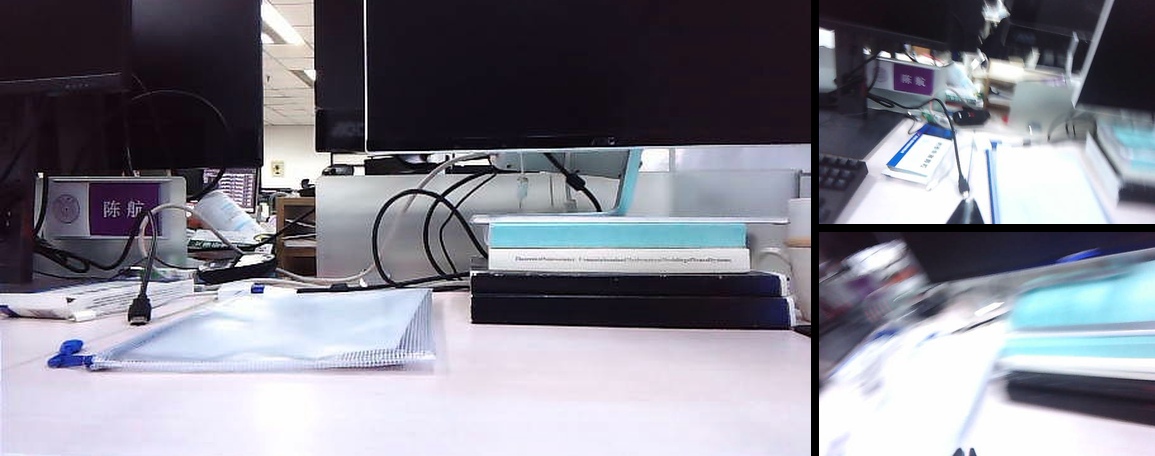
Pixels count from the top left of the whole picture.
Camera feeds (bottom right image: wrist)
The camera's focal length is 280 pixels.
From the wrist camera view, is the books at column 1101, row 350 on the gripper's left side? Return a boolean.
false
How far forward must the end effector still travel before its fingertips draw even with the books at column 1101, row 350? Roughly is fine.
24 cm along the approach axis.
